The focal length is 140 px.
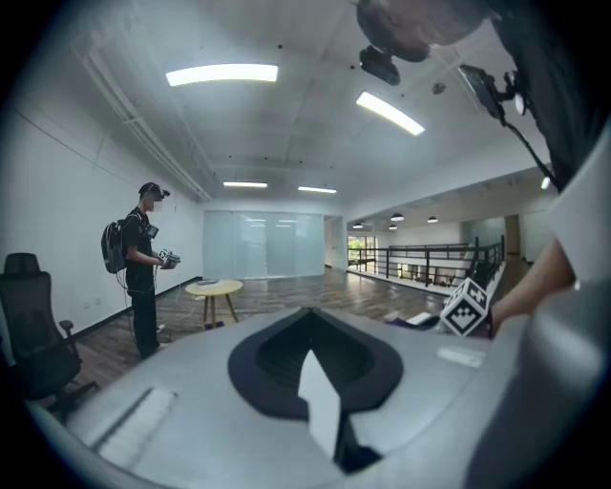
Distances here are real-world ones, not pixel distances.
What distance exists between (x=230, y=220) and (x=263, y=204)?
1.15 m

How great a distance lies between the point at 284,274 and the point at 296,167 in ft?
10.89

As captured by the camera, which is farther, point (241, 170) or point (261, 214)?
point (261, 214)

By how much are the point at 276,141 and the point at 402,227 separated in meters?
5.18

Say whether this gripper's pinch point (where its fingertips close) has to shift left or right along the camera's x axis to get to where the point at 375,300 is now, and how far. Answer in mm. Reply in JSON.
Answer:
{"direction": "right", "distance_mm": 1305}

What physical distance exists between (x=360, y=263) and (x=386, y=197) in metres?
2.42

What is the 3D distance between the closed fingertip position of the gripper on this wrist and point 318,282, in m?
4.04

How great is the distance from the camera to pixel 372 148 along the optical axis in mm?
3069

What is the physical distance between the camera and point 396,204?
3.35 m

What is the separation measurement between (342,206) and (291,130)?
347.8 centimetres

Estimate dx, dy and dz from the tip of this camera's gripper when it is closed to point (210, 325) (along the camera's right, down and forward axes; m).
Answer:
(-0.987, 0.834, 1.080)

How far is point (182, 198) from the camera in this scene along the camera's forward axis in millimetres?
2990

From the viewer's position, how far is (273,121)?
2.35 m

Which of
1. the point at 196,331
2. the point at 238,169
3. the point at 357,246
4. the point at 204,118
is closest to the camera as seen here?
the point at 196,331

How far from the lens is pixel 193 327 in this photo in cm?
143.6

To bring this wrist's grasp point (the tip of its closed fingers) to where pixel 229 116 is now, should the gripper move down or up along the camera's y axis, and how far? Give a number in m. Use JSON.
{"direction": "up", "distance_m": 2.319}

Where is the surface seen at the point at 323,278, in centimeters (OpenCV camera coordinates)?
(52.5, 125.8, 444.2)

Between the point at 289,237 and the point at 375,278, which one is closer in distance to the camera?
the point at 375,278

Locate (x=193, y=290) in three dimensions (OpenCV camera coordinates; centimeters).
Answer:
(-101.9, 47.3, 106.9)

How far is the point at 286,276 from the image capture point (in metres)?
4.63

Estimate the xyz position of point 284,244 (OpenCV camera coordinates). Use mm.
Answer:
(-704, 181, 4700)

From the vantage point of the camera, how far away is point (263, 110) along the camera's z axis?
6.683ft

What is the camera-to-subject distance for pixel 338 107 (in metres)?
2.06

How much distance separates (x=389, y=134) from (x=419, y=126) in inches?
51.54

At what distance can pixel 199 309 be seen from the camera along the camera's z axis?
1922mm

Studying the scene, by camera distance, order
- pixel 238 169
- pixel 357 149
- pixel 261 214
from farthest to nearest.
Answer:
1. pixel 261 214
2. pixel 238 169
3. pixel 357 149
